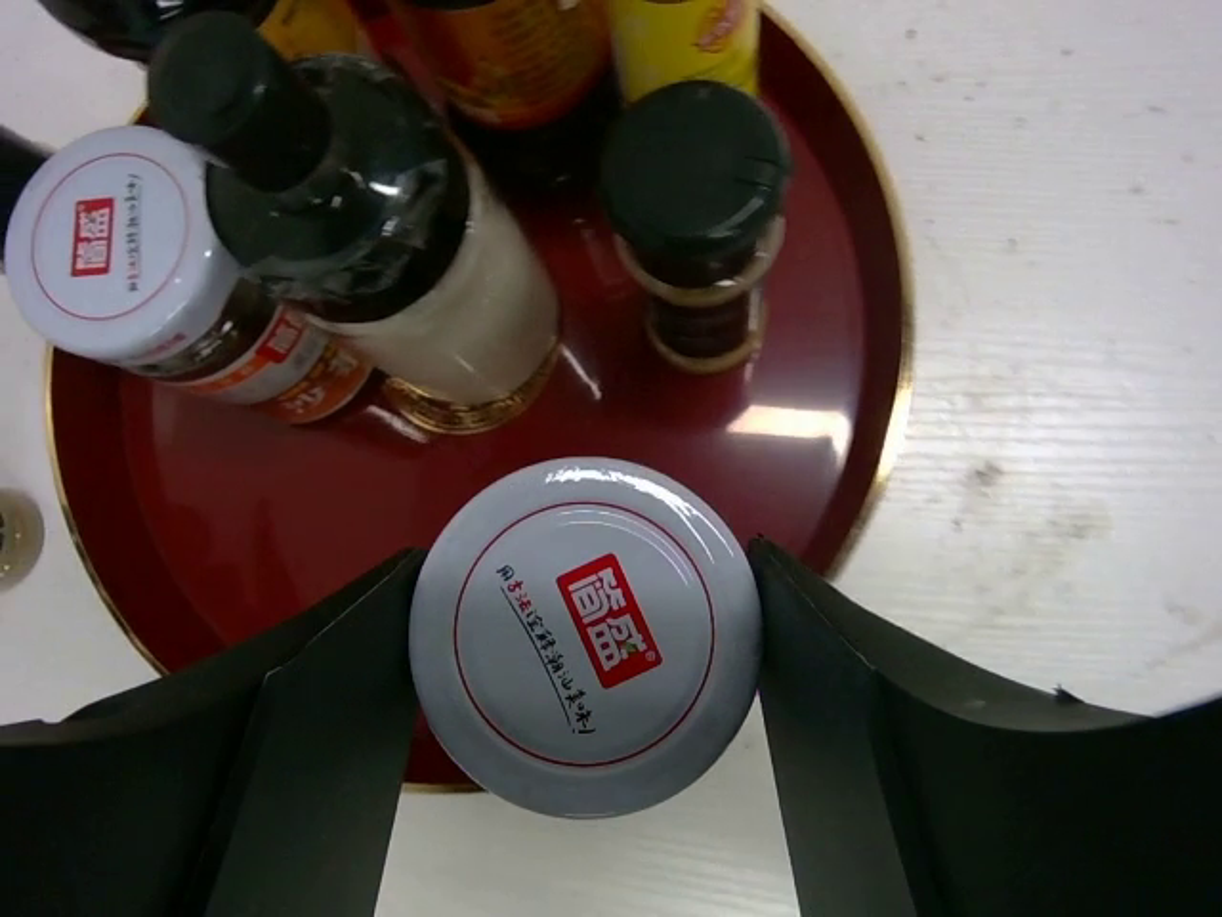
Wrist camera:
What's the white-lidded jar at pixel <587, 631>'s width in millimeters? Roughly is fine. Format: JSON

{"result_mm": 60}

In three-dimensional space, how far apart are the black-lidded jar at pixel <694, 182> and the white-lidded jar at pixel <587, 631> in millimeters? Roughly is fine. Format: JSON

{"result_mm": 94}

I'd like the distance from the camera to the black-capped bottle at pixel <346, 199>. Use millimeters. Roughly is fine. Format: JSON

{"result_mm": 159}

